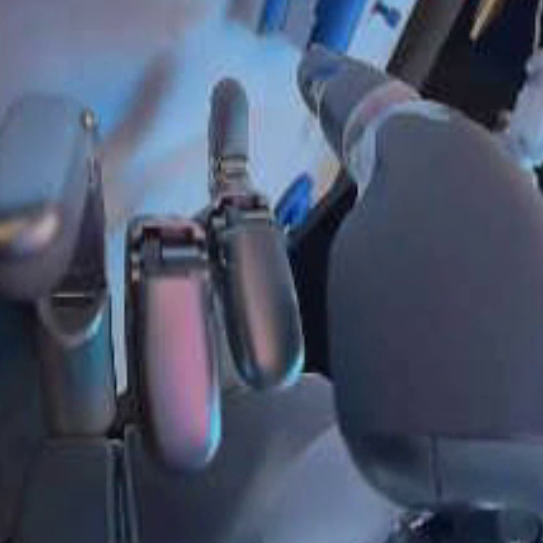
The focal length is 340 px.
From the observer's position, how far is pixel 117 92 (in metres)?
0.11

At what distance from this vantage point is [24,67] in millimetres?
75

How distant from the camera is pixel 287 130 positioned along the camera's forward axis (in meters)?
0.24

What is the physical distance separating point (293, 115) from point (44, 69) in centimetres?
17.8

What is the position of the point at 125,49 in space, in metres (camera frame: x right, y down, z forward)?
(-0.051, -0.057, 0.098)

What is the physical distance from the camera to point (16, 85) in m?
0.08

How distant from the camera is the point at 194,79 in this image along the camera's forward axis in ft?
0.44

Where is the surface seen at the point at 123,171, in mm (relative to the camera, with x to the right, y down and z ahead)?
(-63, -32, 135)

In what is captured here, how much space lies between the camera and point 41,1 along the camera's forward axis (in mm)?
67

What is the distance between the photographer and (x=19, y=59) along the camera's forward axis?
0.07m

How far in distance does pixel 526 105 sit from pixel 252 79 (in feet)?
1.08

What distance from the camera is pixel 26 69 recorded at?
0.08m

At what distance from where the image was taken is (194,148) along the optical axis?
0.16m

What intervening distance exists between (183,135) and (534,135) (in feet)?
1.19

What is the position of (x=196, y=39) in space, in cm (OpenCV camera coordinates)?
(-3.1, -7.2, 12.0)
